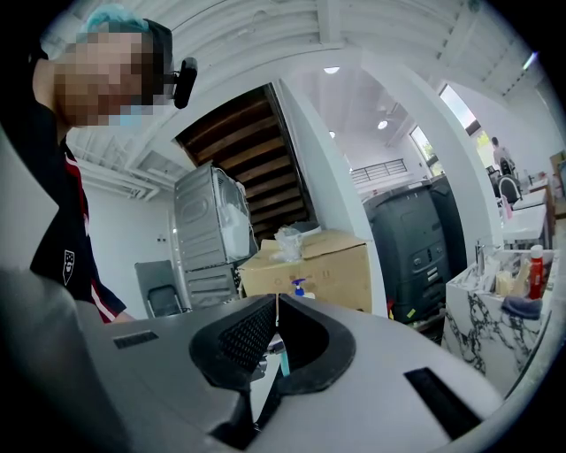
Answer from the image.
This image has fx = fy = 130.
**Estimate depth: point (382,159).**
Roughly 191.4 inches.

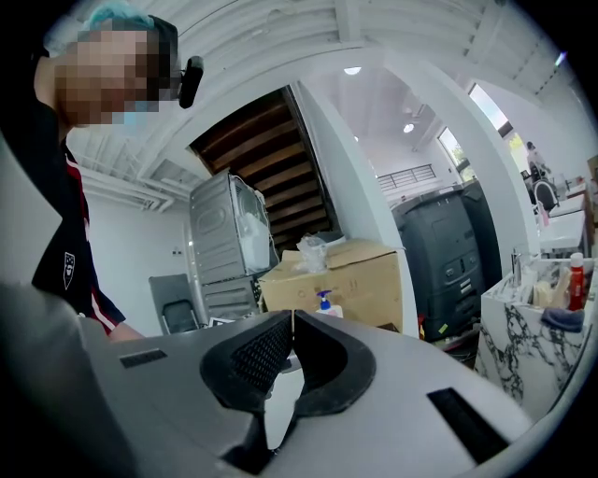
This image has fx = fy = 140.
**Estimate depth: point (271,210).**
Roughly 88.2 inches.

